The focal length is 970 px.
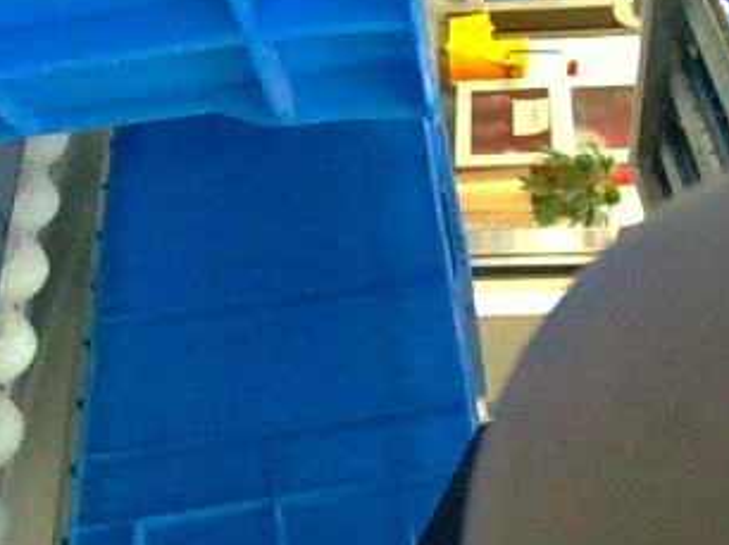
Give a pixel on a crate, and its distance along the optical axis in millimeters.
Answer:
[265,405], 381 millimeters

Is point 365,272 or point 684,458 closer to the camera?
point 684,458

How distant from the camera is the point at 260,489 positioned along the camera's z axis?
363 millimetres

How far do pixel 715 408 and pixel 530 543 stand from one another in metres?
0.017

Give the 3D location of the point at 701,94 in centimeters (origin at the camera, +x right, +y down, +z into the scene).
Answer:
(41.5, -22.0, 114.0)

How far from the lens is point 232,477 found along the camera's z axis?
36.8 cm

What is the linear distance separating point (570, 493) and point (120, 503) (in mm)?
328

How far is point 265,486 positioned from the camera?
363mm

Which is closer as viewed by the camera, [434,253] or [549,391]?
[549,391]

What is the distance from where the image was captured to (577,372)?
0.231 ft

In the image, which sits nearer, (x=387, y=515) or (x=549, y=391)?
(x=549, y=391)

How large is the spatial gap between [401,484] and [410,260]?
3.83 inches

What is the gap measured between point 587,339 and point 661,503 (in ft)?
0.047

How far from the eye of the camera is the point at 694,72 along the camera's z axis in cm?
115.2

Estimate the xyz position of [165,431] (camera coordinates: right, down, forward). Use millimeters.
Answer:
(-75, 61, 382)

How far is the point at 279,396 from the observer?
1.251 ft

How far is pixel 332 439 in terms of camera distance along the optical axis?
36.8 cm

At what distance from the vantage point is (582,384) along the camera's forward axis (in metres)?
0.069
